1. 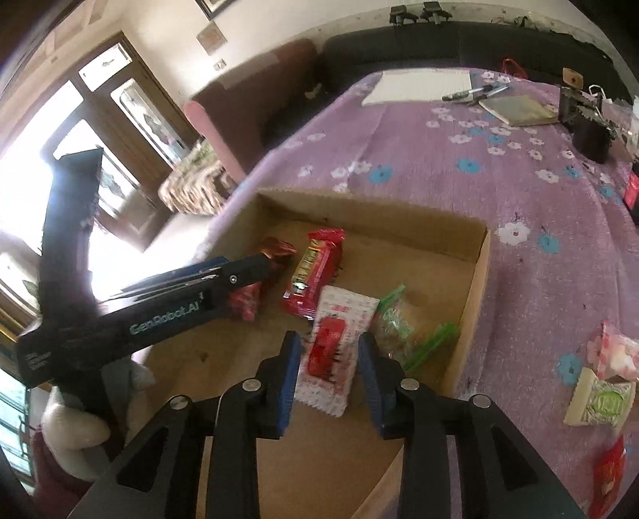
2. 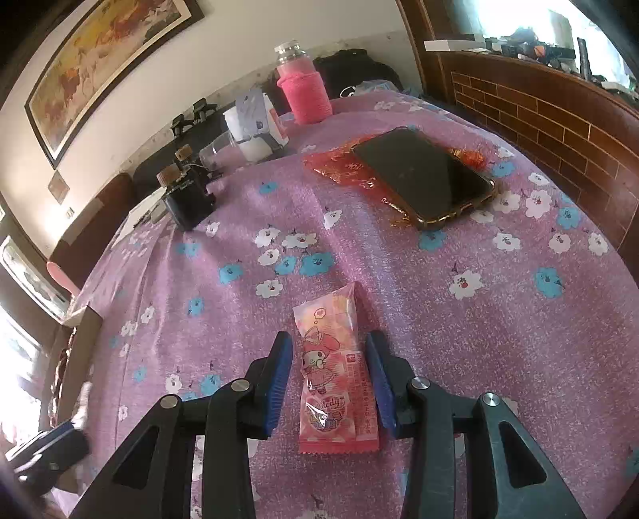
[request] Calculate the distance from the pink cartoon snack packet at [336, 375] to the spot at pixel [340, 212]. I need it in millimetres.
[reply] approx. 129 mm
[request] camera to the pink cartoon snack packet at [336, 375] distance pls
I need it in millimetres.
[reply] approx. 110 mm
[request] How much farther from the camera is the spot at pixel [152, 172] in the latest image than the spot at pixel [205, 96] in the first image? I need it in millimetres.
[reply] 427 mm
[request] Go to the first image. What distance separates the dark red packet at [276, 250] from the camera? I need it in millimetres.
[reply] approx. 192 mm
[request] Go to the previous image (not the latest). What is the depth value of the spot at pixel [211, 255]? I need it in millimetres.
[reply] approx. 202 mm
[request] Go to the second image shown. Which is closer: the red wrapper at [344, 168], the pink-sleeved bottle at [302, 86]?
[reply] the red wrapper
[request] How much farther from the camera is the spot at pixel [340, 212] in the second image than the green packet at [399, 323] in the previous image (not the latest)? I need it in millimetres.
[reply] 69 mm
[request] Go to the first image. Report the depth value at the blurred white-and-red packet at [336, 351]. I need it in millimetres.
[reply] approx. 132 mm
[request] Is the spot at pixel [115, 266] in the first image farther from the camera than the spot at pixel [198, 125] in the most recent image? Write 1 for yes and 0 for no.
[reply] 1
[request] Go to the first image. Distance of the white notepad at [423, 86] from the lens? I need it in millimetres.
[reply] approx. 304 mm
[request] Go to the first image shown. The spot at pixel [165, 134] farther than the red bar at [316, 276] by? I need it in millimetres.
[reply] approx. 1948 mm
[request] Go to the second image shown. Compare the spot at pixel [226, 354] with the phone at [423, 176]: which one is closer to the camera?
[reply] the spot at pixel [226, 354]
